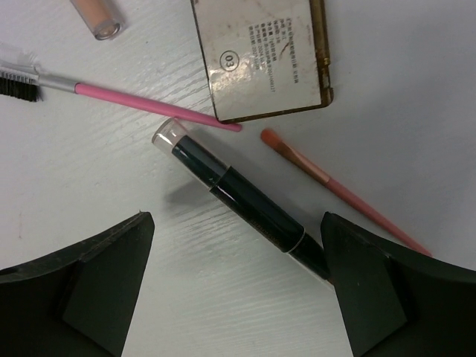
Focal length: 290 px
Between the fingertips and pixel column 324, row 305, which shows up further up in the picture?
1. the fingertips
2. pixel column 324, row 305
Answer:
1
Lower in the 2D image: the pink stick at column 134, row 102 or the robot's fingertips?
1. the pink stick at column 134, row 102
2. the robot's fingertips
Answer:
2
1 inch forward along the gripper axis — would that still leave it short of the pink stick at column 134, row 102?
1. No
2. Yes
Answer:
2
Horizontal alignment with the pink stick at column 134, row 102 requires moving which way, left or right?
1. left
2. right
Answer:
1
